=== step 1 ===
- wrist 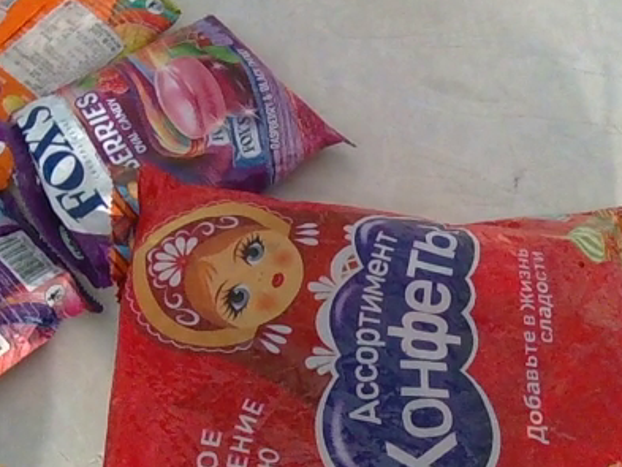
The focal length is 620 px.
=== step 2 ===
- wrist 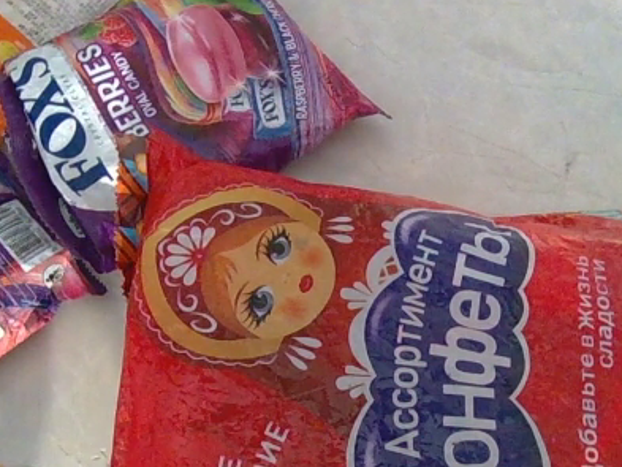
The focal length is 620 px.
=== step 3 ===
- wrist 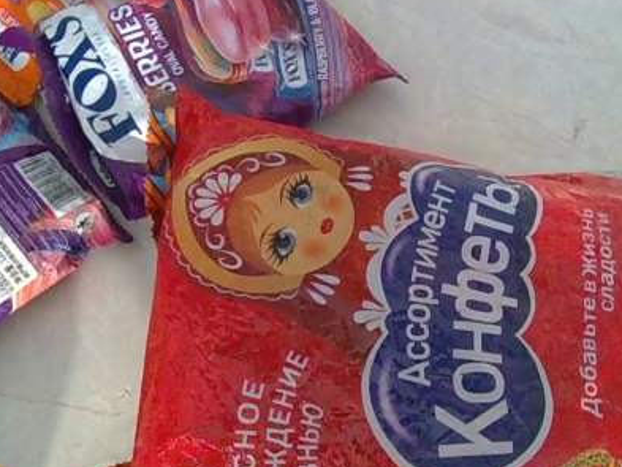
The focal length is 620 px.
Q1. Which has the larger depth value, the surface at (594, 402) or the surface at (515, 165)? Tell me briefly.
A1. The surface at (515, 165) is further away.

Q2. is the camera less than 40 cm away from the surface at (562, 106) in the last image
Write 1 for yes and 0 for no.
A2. 1

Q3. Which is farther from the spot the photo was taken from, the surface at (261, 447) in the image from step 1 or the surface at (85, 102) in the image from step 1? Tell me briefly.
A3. The farther one is the surface at (85, 102) in the image from step 1.

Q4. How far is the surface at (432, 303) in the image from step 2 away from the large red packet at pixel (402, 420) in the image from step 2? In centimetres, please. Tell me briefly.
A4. That's roughly 4.0 cm.

